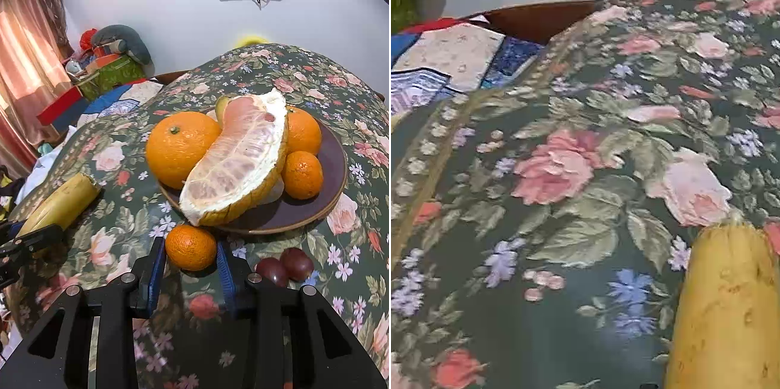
the surface at column 580, row 27 to the green floral cloth at column 482, row 254 straight line (mm)	448
far object the surface at column 580, row 27 vs the green floral cloth at column 482, row 254	surface at column 580, row 27
spatial distance the surface at column 583, row 368 to the surface at column 774, row 380 (mm)	64
est. distance the surface at column 693, row 298 to the surface at column 534, row 319 (mm)	60
